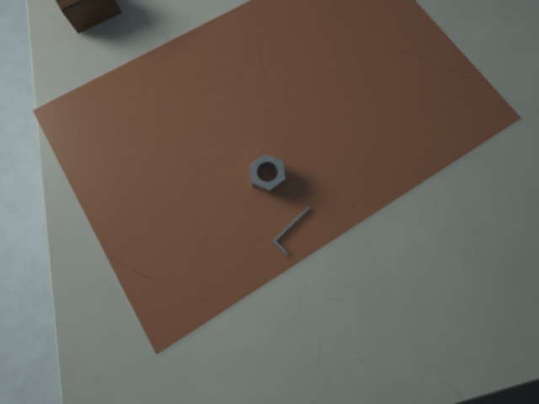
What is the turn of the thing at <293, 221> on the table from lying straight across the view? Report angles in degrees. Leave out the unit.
44
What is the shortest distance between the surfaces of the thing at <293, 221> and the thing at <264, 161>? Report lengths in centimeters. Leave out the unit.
2.6
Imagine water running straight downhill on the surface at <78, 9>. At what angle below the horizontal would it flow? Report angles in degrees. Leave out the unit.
90
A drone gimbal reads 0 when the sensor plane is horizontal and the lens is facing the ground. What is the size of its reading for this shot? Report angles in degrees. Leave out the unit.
15
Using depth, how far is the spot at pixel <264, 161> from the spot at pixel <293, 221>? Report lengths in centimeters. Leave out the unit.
5.2
